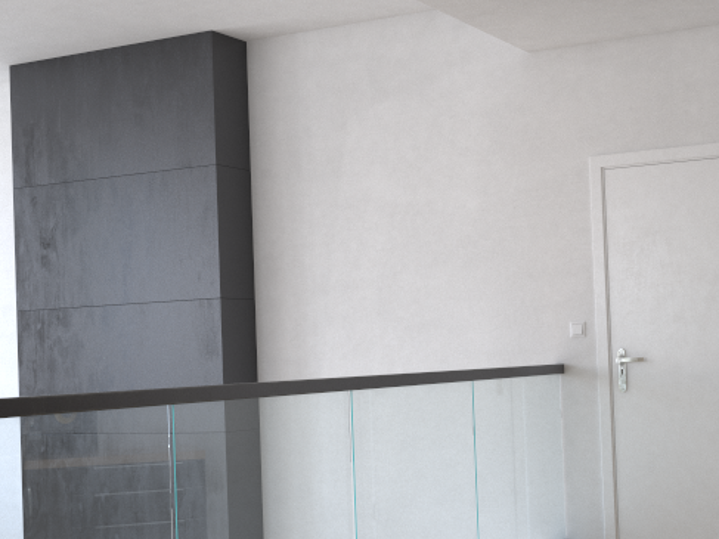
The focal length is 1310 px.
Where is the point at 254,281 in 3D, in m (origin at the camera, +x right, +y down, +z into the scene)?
(-0.59, 0.07, 7.54)

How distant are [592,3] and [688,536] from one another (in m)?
2.56

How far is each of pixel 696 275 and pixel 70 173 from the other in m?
3.74

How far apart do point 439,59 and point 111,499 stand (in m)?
3.87

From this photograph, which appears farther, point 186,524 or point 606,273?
point 606,273

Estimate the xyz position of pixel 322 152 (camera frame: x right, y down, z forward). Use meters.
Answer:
(-0.20, -0.64, 7.34)

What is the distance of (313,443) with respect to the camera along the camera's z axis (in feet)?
15.1

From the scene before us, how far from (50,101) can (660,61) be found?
3.65 metres

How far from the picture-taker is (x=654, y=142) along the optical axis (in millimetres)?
6338

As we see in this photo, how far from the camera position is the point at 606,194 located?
6460 mm

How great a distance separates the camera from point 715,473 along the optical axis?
6108 mm

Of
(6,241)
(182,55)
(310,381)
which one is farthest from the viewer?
(6,241)

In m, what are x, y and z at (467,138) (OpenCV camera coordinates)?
(0.57, -0.69, 6.88)

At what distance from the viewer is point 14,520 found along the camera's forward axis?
3408 mm

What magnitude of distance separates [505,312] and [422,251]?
58 cm

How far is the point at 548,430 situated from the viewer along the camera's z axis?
20.9ft

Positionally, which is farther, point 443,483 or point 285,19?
point 285,19

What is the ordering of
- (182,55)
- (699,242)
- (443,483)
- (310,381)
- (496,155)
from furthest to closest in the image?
(182,55), (496,155), (699,242), (443,483), (310,381)

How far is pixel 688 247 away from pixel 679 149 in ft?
1.56

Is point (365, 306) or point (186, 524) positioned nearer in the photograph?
point (186, 524)

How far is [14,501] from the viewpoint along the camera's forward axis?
11.2 feet

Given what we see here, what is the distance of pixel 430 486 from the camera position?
17.4ft

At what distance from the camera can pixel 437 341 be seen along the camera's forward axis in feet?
22.7
